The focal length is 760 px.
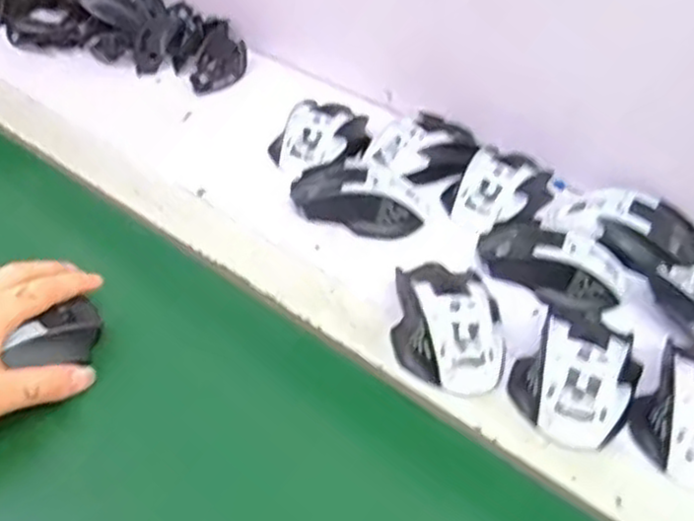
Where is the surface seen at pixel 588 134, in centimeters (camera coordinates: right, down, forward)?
(21.7, -11.3, 69.2)

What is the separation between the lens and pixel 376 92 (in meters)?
0.779

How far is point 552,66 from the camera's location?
2.287 ft

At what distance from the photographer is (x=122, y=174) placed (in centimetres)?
65.5

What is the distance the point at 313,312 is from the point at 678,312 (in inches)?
10.41

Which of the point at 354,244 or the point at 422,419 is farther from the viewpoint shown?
the point at 422,419

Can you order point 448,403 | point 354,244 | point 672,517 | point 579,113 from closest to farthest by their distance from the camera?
point 672,517 → point 448,403 → point 354,244 → point 579,113

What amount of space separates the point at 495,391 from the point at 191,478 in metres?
0.338

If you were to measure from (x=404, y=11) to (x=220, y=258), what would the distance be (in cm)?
31.9

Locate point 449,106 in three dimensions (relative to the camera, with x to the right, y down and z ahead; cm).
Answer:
(10.0, -15.2, 75.2)

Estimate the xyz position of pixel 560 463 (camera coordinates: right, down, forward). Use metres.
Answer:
(0.127, 0.120, 0.455)

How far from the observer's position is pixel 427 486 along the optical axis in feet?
2.304

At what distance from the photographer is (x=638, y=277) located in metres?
0.588

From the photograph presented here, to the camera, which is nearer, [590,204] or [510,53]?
[590,204]

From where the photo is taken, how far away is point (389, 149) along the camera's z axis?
2.252ft

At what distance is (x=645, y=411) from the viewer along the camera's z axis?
49.1cm

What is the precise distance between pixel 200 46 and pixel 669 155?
489mm

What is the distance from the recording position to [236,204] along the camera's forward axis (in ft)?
2.101

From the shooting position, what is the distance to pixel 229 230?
0.612 meters

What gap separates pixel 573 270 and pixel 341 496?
0.308 metres

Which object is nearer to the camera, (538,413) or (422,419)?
(538,413)

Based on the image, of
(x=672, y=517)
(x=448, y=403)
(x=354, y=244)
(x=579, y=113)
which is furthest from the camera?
(x=579, y=113)

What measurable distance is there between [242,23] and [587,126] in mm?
394
